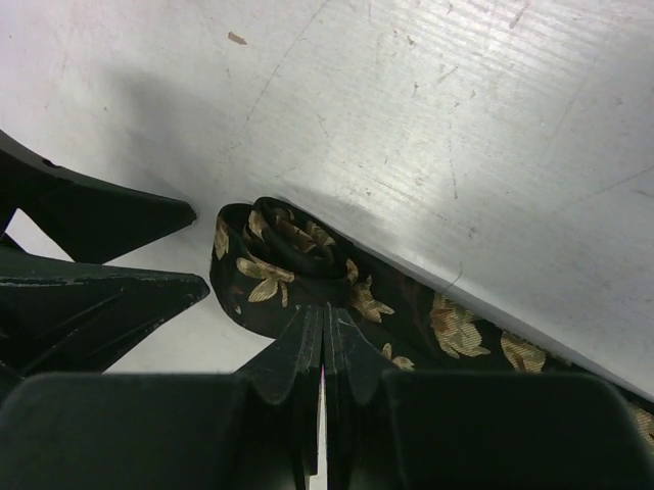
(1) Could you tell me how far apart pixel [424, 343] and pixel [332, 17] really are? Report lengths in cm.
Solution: ~15.0 cm
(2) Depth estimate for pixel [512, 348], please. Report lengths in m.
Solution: ~0.164 m
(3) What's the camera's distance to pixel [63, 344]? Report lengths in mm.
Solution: ~171 mm
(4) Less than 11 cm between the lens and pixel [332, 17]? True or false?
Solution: false
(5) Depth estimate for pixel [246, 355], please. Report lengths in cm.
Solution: ~27.2 cm
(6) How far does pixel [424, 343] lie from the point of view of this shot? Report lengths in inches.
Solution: ~7.2 in
